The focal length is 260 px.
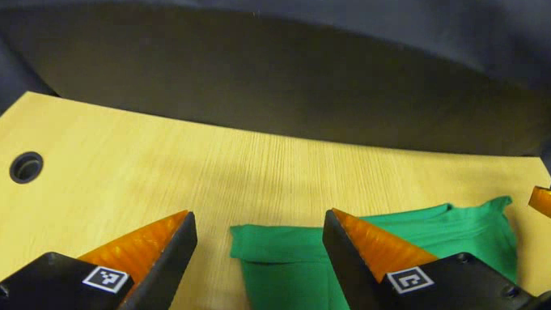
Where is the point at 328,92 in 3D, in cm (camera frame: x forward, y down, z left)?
(25.0, -7.0, -5.4)

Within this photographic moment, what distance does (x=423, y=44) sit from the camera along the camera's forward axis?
18.0 cm

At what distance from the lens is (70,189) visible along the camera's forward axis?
22.1 centimetres

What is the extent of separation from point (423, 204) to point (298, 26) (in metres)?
0.256

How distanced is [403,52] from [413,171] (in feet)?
0.551

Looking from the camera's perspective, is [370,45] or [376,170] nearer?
[370,45]

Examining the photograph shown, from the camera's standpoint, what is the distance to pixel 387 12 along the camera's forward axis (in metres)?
0.167

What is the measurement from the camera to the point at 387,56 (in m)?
0.203

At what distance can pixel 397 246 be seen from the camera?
0.349 feet

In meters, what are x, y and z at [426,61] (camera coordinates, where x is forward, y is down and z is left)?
(0.196, -0.091, -0.143)

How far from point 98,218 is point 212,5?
25.9 centimetres

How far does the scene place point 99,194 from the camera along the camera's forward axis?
0.225 metres

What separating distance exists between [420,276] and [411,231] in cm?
19.6

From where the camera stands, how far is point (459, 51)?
176 mm

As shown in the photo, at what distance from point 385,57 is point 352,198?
161mm

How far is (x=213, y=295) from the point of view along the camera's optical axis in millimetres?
213

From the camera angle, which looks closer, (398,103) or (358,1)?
(358,1)

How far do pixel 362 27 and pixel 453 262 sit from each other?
0.202 meters

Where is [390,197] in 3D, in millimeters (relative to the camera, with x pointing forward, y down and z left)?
(265, 58, -126)

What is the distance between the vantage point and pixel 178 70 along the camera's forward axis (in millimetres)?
241

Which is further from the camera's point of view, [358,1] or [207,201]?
[207,201]
